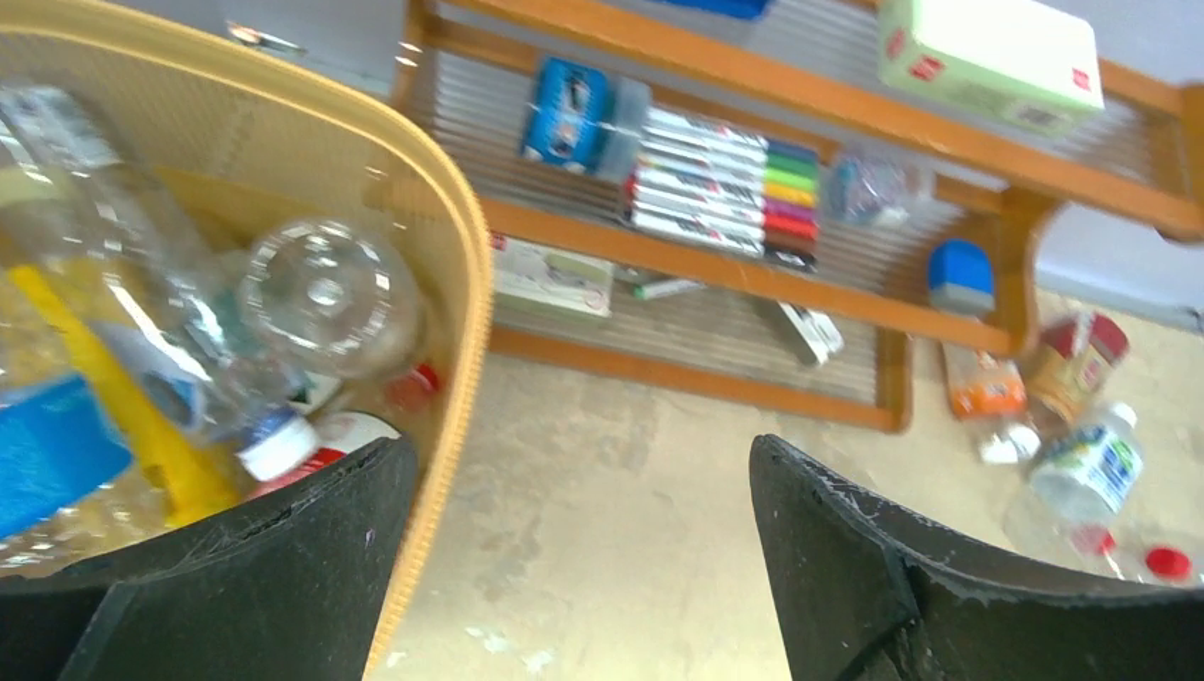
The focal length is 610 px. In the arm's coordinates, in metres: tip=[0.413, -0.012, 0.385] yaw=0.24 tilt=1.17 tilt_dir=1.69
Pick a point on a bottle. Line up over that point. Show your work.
Bottle: at (94, 219)
Going straight down, the gripper lands at: (473, 515)
Gap right in the picture ≈ -0.171 m
Gap up in the picture ≈ 0.098 m
Picture right, in the arm's axes = (cos(yaw), sin(yaw)) = (cos(0.24), sin(0.24)) = (0.971, 0.238)
Picture up, in the arm's axes = (-sin(yaw), cos(yaw)) = (-0.238, 0.971)
Move = gap right × picture right + gap up × picture up = -0.171 × (0.971, 0.238) + 0.098 × (-0.238, 0.971) = (-0.189, 0.054) m
New position = tip + move = (0.413, -0.012) + (-0.189, 0.054) = (0.224, 0.042) m
Distance to move = √((-0.189)² + 0.054²) = 0.197 m
Lined up before the move (within 0.02 m)? 0.197 ≥ 0.02, so no
